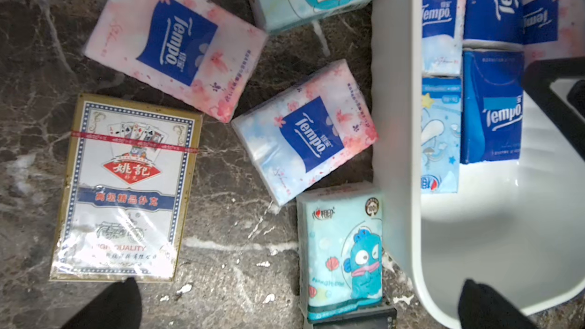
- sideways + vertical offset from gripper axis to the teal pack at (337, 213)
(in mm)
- Right 19 millimeters; down 43 millimeters
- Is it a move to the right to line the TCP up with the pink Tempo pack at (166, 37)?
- No
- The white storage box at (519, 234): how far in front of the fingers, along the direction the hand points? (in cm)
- 12.1 centimeters
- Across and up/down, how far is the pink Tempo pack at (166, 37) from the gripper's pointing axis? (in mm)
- Left 68 millimeters; up 52 millimeters
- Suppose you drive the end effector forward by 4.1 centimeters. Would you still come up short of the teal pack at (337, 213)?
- Yes
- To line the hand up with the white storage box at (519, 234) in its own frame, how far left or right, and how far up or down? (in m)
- Right 0.168 meters; down 0.099 meters
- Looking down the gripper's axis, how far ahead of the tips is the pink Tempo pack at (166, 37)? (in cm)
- 9.2 centimeters
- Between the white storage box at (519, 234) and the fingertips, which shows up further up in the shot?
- The white storage box at (519, 234)
